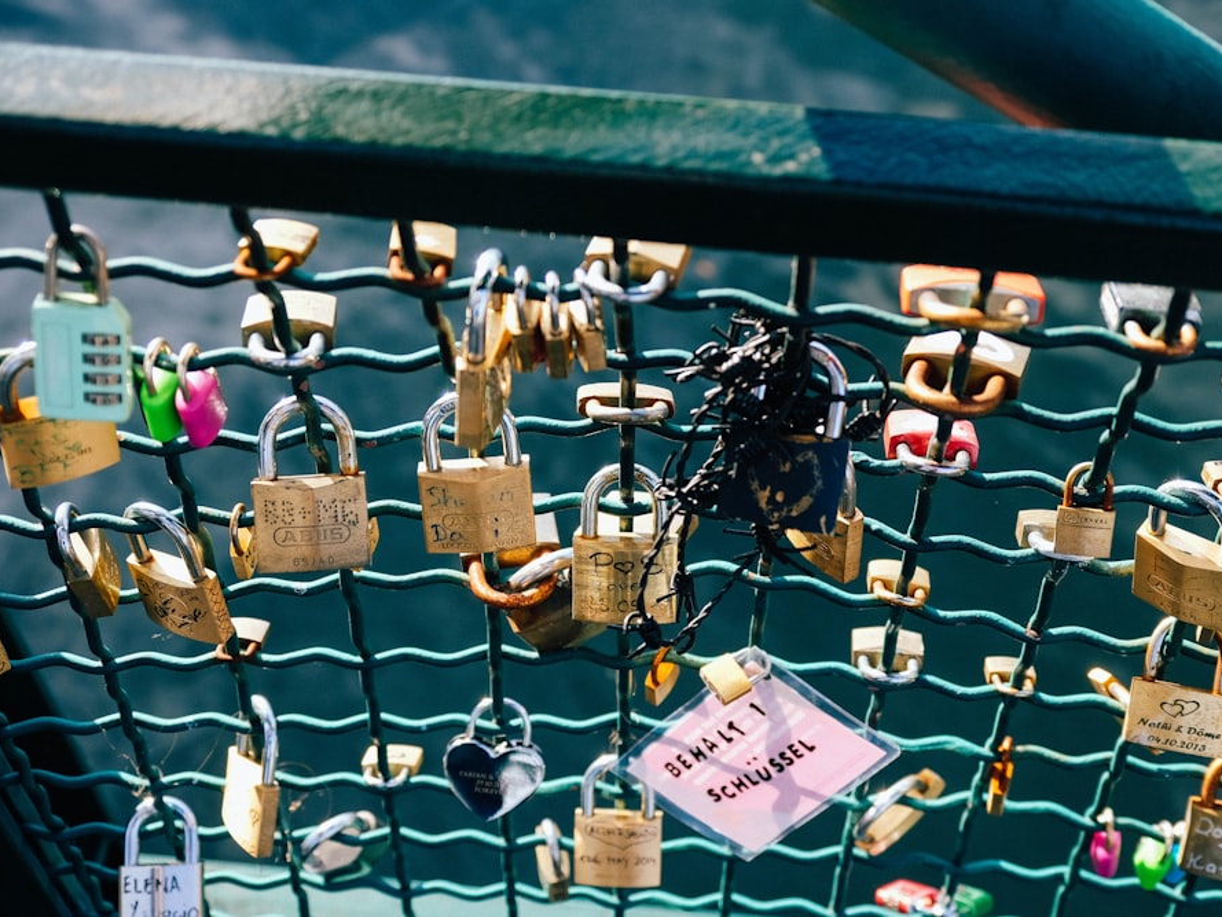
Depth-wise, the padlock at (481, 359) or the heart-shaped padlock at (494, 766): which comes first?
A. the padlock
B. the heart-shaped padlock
A

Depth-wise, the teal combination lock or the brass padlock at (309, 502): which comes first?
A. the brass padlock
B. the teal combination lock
B

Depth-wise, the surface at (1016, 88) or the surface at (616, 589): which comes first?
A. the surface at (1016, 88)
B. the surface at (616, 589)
A

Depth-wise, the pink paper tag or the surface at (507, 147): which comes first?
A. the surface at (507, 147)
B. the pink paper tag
A

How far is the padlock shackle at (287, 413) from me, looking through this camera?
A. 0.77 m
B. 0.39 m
A

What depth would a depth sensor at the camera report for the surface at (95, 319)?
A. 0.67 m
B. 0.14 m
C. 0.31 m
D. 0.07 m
A

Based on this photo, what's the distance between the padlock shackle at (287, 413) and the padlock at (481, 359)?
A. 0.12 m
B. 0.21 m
A

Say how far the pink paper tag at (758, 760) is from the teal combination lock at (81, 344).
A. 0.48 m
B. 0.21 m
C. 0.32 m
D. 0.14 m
C

